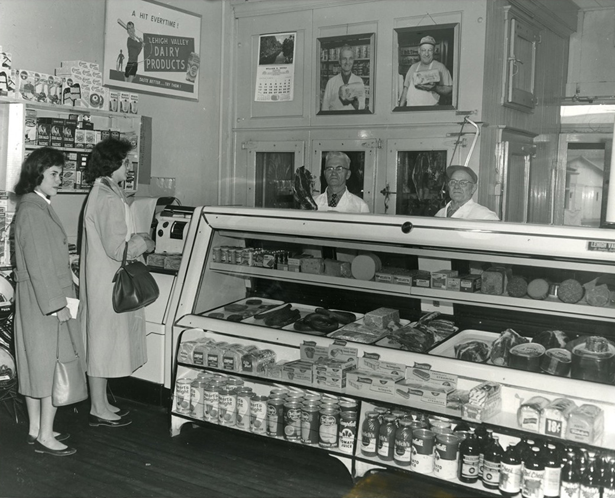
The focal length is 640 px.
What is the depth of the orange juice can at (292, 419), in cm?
339.5
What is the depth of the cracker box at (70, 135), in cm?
477.7
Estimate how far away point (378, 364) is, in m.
3.247
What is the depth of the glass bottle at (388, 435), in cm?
313.7
